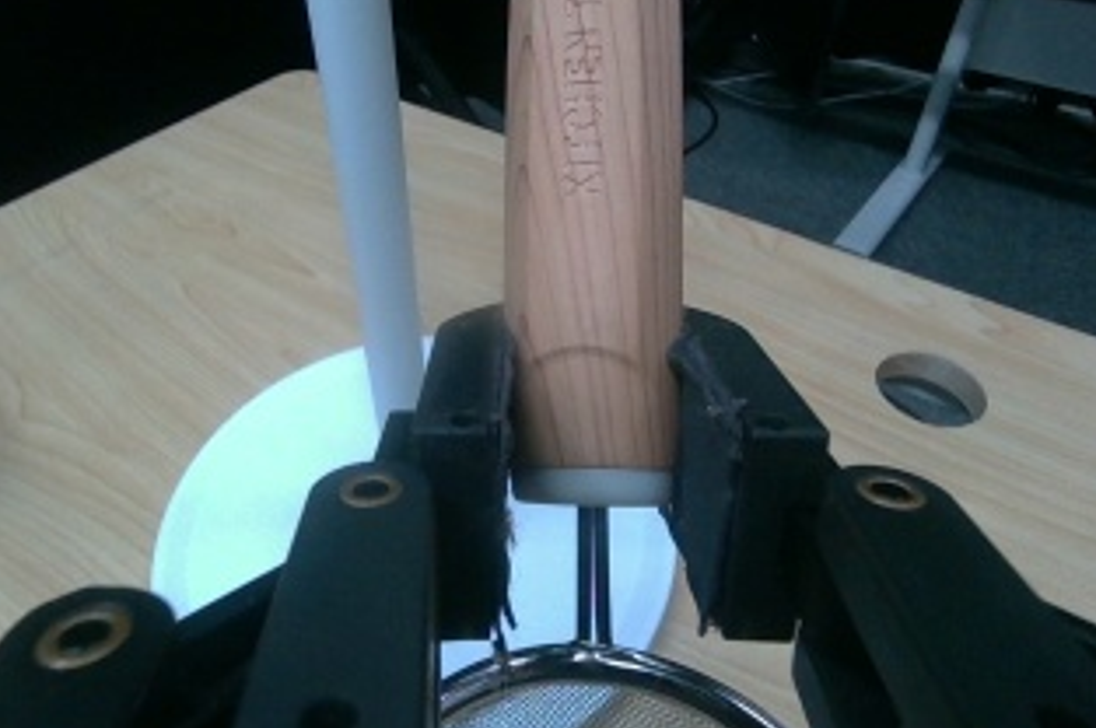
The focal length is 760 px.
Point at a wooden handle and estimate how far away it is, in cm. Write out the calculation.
Location: (597, 5)
Opposite edges: (509, 208), (677, 208)
Span in pixels = 677 - 509 = 168 px
Real span ≈ 2.2 cm
Distance from the camera = focal length · real span / span in pixels = 760 · 2.2 / 168 = 10.0 cm
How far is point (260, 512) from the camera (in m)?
0.313
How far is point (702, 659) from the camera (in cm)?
27.4
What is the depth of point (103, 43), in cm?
102.1
